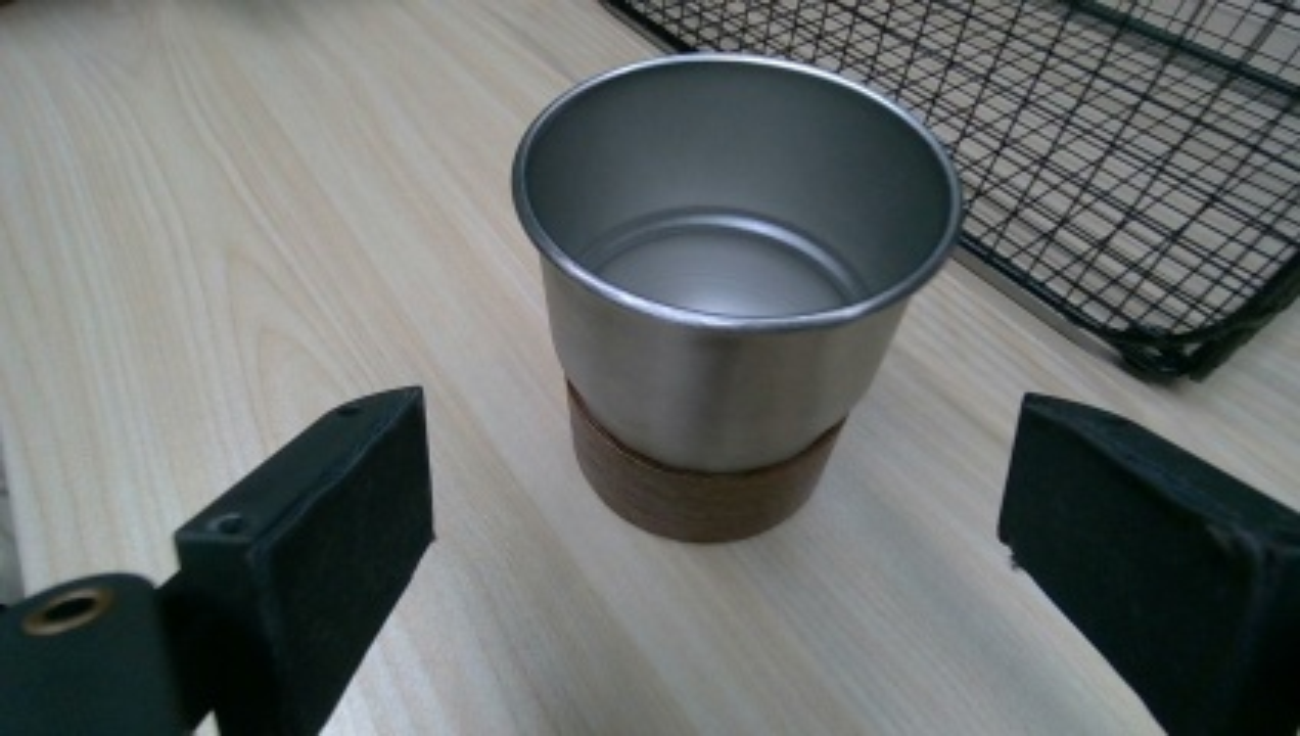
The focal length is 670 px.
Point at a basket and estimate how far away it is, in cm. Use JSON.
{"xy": [1108, 108], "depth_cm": 28.6}
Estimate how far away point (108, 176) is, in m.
0.248
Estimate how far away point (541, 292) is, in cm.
21.4
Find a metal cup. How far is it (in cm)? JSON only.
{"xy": [737, 191], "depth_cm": 16.6}
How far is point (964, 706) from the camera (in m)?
0.142
